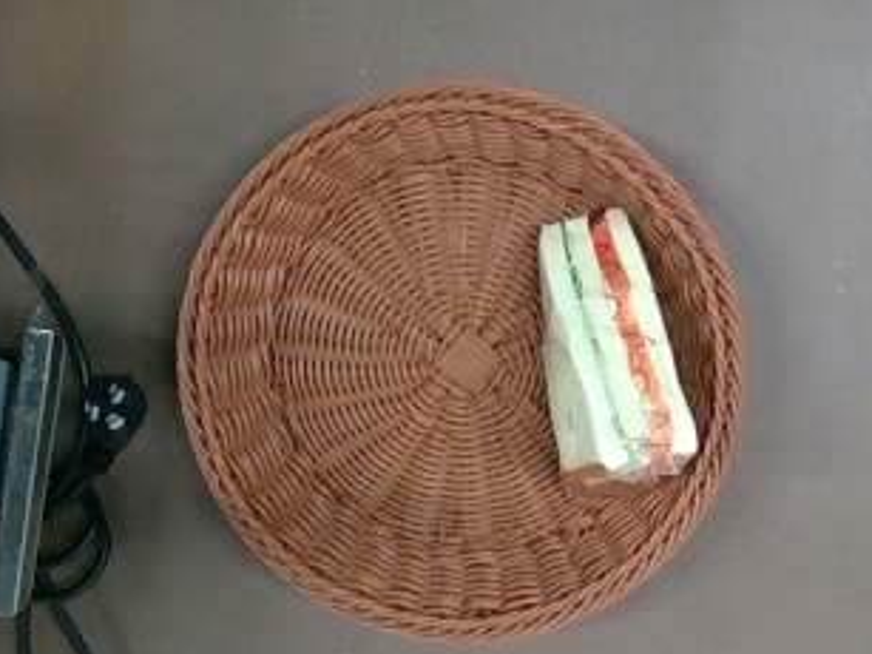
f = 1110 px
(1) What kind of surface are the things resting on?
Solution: They are on a plain grey-brown surface.
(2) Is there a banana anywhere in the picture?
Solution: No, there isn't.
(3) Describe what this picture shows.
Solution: A wrapped sandwich lies on the right side of a round brown wicker basket, with a black plug and cable at the left edge of the view.
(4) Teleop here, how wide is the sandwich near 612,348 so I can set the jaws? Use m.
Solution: 0.063 m
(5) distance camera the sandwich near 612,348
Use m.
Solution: 0.527 m
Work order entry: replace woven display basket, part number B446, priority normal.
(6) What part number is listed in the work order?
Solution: The part number listed is B446.
